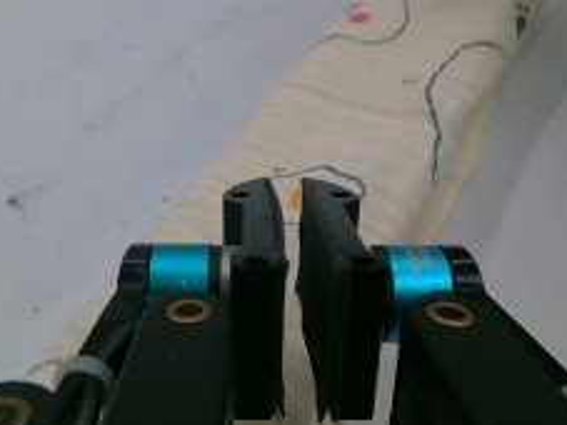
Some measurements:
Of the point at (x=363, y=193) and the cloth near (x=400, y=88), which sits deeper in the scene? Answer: the cloth near (x=400, y=88)
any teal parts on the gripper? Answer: Yes, on both sides.
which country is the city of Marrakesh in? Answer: Marrakesh is in Morocco.
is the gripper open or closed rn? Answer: It's nearly closed, with just a narrow gap between the fingers.
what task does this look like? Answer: Probably handling or folding a cloth.
